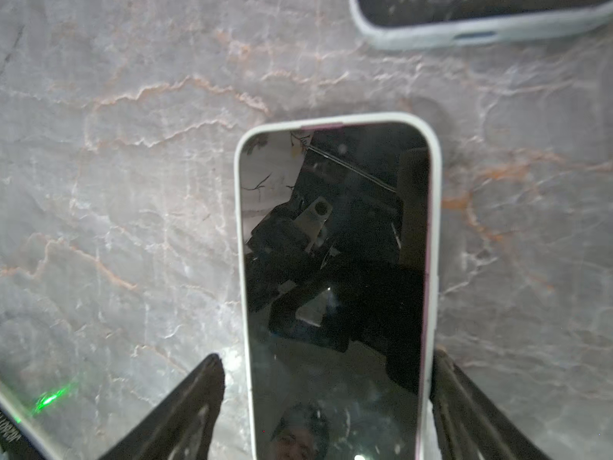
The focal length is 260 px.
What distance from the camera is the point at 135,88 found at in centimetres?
13.0

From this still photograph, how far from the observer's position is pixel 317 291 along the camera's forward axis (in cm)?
9.8

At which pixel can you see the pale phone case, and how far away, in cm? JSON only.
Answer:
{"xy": [435, 191], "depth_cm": 7.7}

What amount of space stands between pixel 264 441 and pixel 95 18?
20.6 cm

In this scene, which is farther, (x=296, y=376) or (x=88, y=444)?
(x=88, y=444)

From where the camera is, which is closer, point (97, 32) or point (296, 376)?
point (296, 376)

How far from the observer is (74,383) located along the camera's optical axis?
0.20m

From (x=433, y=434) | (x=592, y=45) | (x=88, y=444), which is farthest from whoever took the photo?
(x=88, y=444)

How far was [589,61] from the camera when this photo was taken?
65 mm

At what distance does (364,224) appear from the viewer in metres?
0.09

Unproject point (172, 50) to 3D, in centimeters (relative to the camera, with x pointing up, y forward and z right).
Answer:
(7.5, 11.8, -5.9)

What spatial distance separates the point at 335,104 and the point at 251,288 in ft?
0.25

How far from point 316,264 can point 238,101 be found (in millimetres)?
71

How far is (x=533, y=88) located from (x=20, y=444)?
1.301 ft

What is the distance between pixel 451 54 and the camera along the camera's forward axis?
0.252ft

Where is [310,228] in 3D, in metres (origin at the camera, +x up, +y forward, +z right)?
(0.001, 0.095, 0.002)

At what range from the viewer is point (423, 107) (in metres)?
0.08

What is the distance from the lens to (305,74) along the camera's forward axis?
9.6 centimetres
